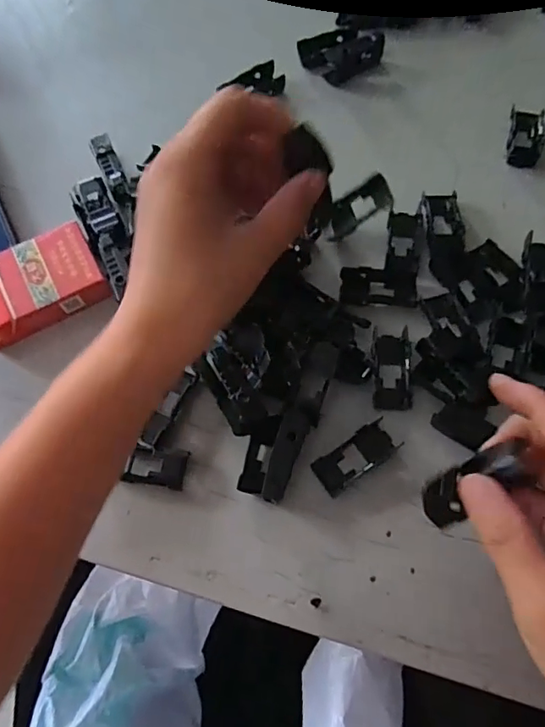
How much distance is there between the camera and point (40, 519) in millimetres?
202

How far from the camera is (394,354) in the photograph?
1.119ft

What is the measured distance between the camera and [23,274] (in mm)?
342

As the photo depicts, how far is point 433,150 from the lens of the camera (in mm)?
404

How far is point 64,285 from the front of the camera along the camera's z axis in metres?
0.343

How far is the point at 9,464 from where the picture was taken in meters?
0.197

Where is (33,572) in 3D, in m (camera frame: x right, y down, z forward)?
(-0.094, 0.082, 0.202)

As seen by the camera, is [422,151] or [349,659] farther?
[422,151]

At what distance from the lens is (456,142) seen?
0.404m

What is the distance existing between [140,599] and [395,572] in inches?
9.16

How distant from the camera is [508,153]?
15.56 inches

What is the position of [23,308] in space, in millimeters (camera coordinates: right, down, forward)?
(-162, -36, 335)

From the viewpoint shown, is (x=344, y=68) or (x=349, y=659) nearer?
(x=349, y=659)

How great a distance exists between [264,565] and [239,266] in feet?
0.570

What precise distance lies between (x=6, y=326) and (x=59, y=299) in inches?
1.52

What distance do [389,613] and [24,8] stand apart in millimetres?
588

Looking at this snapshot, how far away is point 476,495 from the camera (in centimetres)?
22.0

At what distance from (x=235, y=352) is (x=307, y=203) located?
0.114 meters

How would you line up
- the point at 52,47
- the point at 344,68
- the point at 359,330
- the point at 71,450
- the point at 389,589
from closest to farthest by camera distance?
the point at 71,450, the point at 389,589, the point at 359,330, the point at 344,68, the point at 52,47

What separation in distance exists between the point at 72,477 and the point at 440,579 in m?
0.208

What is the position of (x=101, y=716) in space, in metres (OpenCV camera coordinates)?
(-0.123, 0.254, 0.371)

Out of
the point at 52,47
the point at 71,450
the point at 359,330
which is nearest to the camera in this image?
the point at 71,450

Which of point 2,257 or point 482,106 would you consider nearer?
point 2,257
